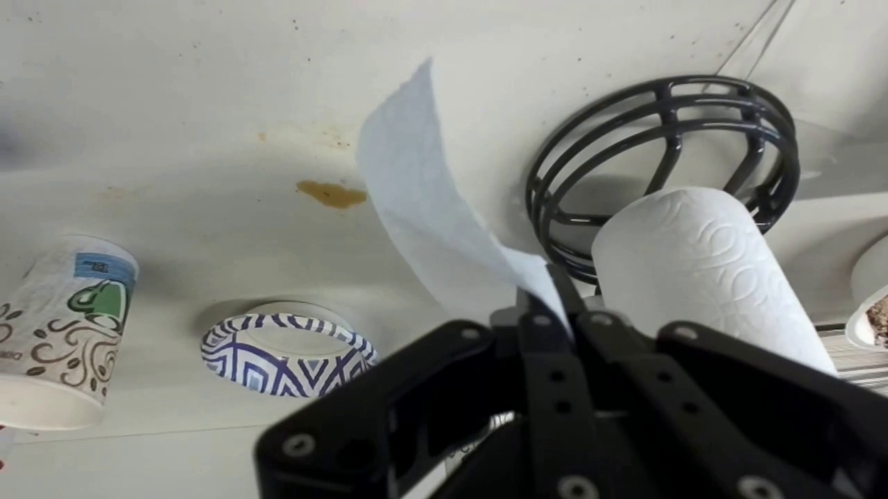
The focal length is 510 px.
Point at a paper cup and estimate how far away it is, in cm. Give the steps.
Position in the image: (63, 314)
Edges: (34, 429), (81, 235)
Size in pixels = √((81 − 34)² + (429 − 235)²) = 200 px
True size ≈ 13.3 cm
Depth = focal length × true size ÷ size in pixels = 510 × 13.3 ÷ 200 = 33.9 cm
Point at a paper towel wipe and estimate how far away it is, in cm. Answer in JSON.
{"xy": [685, 262], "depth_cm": 24.8}
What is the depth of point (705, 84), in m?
0.279
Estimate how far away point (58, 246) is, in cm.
35.5
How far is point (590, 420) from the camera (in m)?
0.085
